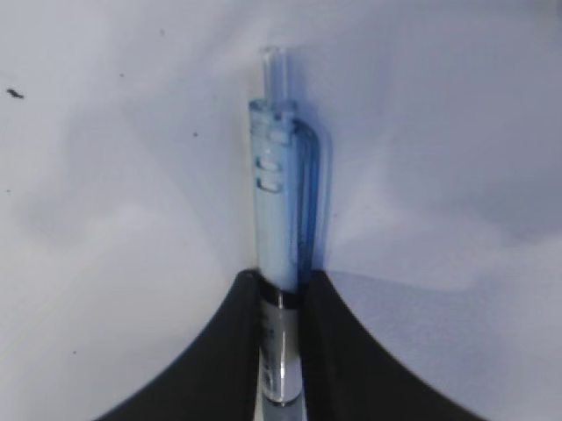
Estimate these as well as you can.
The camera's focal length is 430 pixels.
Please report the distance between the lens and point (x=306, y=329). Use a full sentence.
The z-distance from the camera to point (x=306, y=329) is 10.1 centimetres.
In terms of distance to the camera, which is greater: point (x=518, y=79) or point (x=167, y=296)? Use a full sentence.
Ranking point (x=518, y=79) and point (x=167, y=296) by depth, the farther comes out as point (x=167, y=296).
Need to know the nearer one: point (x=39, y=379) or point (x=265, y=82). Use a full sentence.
Checking point (x=39, y=379) against point (x=265, y=82), the one with less depth is point (x=265, y=82).
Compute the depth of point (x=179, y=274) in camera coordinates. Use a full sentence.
Point (x=179, y=274) has a depth from the camera of 11.9 centimetres.
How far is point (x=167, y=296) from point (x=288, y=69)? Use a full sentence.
The real-world distance between point (x=167, y=296) and point (x=288, y=69) is approximately 7.2 centimetres.
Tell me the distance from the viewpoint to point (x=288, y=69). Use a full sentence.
The distance from the camera to point (x=288, y=69) is 9.4 centimetres.
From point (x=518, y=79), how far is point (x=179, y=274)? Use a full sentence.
The distance separating point (x=518, y=79) and point (x=179, y=274) is roughly 9.5 centimetres.
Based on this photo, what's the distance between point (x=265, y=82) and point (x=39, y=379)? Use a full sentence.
Taking depth into account, point (x=265, y=82) and point (x=39, y=379) are 12.0 centimetres apart.
